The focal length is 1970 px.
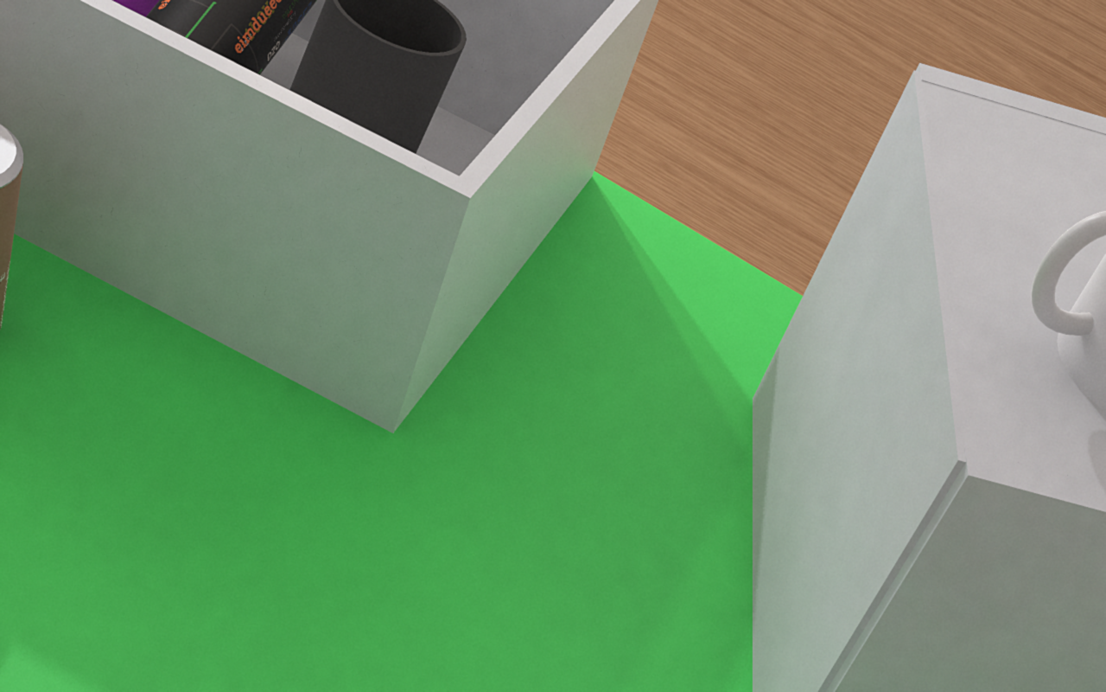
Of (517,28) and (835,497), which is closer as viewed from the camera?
(835,497)

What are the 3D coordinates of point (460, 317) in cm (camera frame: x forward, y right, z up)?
(110.3, -5.2, 1.6)

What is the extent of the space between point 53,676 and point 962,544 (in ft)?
1.365

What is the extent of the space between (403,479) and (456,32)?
26.2cm

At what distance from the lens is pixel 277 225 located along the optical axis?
1032mm

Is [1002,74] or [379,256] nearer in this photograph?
[379,256]

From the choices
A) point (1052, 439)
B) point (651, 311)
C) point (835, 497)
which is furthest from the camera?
point (651, 311)

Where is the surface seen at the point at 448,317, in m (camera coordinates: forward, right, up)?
(1.070, -0.057, 0.015)

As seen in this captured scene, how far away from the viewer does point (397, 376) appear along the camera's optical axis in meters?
1.058

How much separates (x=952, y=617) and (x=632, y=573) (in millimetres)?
237

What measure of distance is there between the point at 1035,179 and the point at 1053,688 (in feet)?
0.847

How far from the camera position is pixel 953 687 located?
891mm

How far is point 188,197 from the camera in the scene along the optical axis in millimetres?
1046

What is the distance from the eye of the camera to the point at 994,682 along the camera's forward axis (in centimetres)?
88.6

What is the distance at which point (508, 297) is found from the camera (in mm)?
1194

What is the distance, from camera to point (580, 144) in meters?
1.203

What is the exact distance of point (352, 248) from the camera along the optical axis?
102.1 centimetres

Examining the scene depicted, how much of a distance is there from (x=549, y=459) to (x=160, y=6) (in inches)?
13.96

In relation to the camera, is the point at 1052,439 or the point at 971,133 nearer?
the point at 1052,439

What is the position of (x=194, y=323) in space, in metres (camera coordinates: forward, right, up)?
(1.095, -0.199, 0.013)

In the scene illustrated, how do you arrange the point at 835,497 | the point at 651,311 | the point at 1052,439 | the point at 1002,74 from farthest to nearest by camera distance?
1. the point at 1002,74
2. the point at 651,311
3. the point at 835,497
4. the point at 1052,439

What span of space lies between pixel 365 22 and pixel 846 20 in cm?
218.4

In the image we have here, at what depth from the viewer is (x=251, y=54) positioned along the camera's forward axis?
3.828ft
